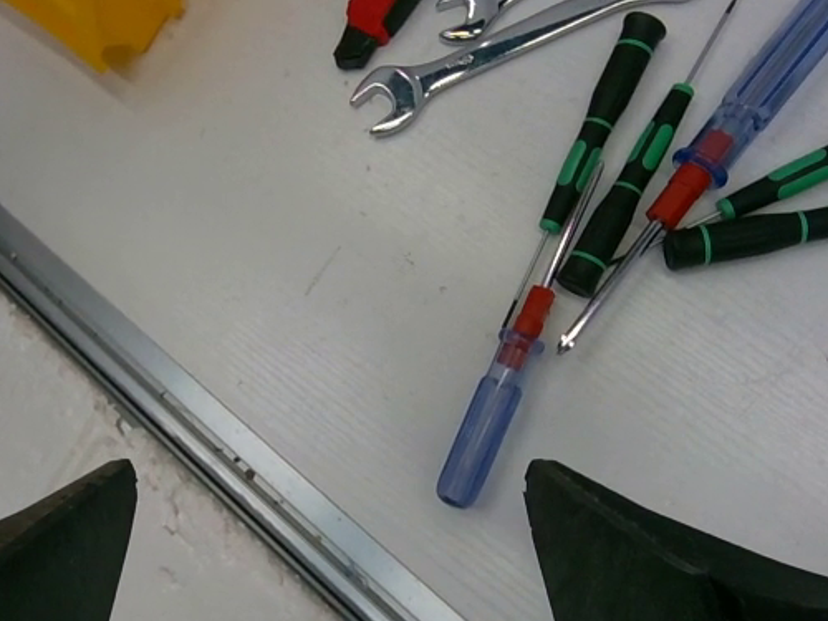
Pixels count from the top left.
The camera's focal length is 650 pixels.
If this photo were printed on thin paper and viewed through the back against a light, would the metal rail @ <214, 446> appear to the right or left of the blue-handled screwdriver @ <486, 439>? right
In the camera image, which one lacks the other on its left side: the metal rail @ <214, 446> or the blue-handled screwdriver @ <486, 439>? the metal rail
